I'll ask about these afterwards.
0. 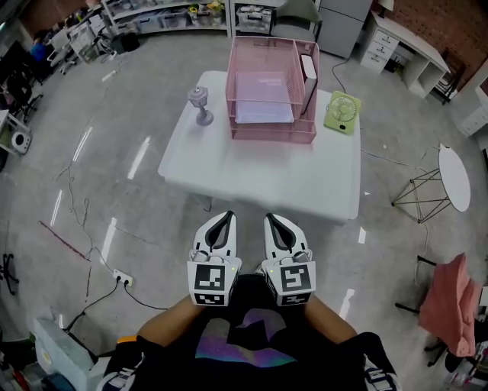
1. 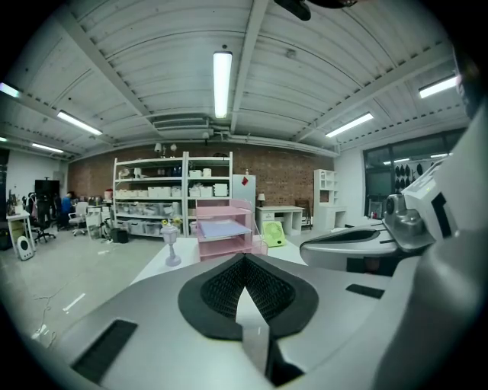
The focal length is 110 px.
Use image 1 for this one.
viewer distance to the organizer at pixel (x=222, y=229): 0.47 metres
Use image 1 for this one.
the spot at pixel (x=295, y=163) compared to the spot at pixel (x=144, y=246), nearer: the spot at pixel (x=144, y=246)
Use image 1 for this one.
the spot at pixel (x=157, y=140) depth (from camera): 2.60 metres
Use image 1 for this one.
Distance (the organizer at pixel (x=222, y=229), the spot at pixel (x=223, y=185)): 1.97 metres
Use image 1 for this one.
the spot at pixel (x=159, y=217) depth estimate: 2.14 metres
